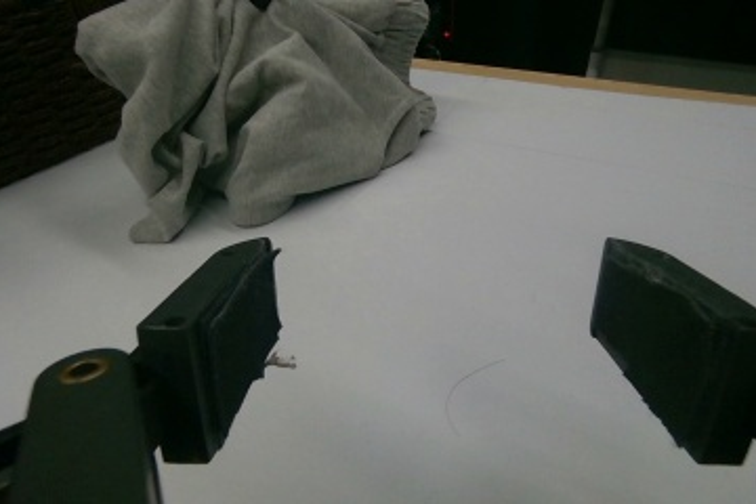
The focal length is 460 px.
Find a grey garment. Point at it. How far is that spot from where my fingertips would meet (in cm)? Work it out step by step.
Where the fingertips would meet: at (434, 278), depth ≈ 11.2 cm
Grey garment: at (274, 110), depth ≈ 28.1 cm
Forward = object depth - fingertip depth = 28.1 - 11.2 = 16.9 cm
Right of the fingertips ≈ -8.5 cm
Down from the fingertips ≈ -9.4 cm
Straight-line distance = √(forward² + right² + down²) = √(16.9² + (-8.5)² + (-9.4)²) = 21.1 cm
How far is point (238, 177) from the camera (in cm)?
27.9
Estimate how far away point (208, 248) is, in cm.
27.2
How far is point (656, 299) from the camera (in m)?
0.08
